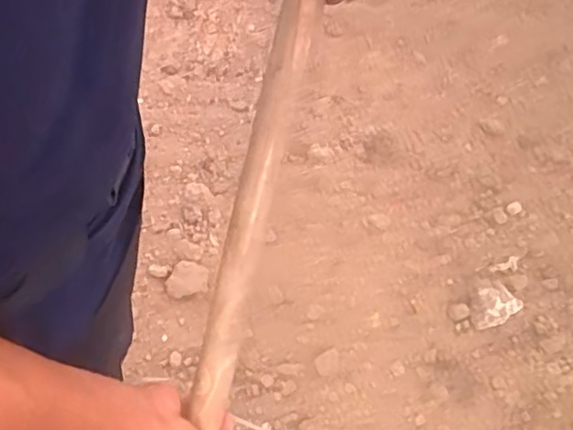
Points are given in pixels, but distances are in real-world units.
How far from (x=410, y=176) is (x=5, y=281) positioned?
5.210 feet

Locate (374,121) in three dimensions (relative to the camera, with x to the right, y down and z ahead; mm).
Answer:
(285, -307, 2047)

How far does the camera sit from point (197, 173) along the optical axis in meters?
1.801

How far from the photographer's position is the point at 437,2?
258.9 cm

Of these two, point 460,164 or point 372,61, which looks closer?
point 460,164

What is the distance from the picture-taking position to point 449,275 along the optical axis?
1653 mm

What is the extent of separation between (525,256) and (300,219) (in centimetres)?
60.6

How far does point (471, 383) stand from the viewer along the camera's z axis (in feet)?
4.688

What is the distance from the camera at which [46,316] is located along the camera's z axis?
48.7 cm

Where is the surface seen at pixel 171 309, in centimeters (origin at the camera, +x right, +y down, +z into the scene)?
(-27.5, 22.3, 146.4)

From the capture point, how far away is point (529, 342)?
1560 millimetres

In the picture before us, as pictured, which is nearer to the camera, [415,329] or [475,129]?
[415,329]

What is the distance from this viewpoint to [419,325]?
1.501 metres

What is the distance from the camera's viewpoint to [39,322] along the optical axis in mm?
482

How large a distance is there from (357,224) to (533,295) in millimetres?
469

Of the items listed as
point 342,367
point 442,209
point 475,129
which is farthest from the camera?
point 475,129

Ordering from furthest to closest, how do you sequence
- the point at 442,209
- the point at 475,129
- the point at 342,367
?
1. the point at 475,129
2. the point at 442,209
3. the point at 342,367

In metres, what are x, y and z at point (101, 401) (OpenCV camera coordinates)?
(-0.143, 0.144, 0.473)

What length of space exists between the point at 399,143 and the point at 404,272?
53.2 cm

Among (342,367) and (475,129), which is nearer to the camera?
(342,367)

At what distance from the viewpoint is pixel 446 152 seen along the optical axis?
1.999 metres

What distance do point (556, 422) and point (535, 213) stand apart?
2.002 ft

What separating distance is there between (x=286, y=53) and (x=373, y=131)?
146.8cm
